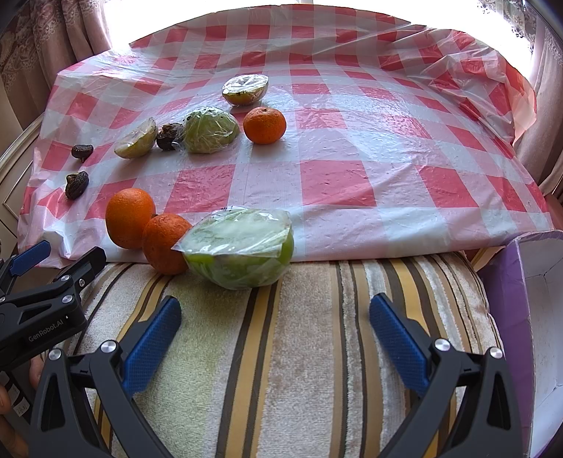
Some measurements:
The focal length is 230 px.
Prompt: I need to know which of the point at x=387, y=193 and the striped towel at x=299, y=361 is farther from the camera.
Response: point at x=387, y=193

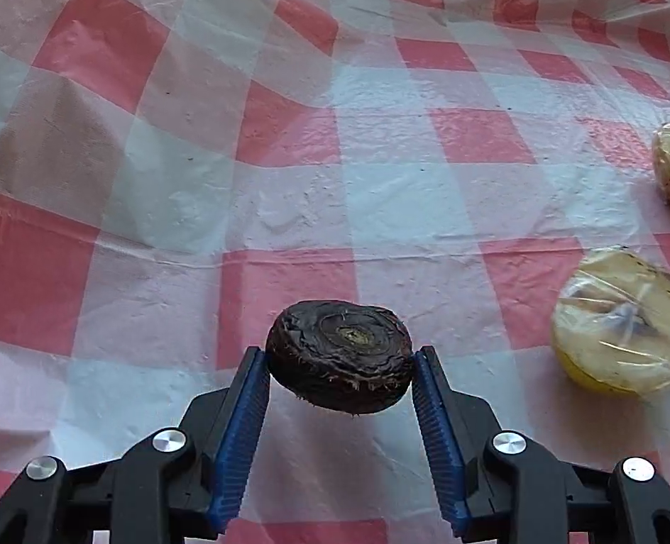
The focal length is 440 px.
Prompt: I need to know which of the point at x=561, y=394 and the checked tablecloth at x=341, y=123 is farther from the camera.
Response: checked tablecloth at x=341, y=123

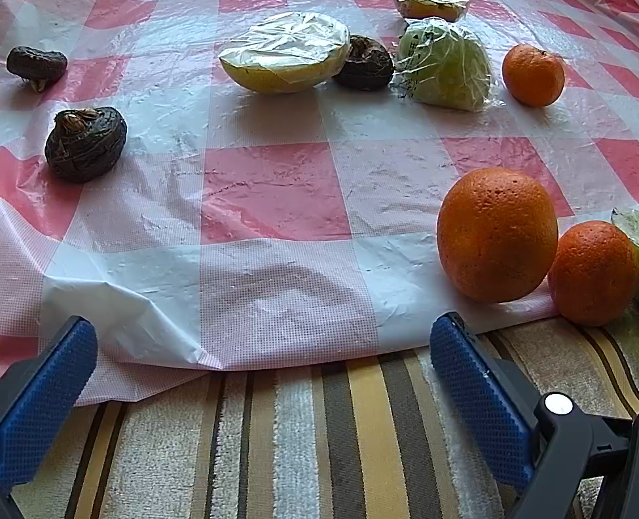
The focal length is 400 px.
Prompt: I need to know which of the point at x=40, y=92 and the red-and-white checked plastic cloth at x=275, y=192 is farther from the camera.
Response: point at x=40, y=92

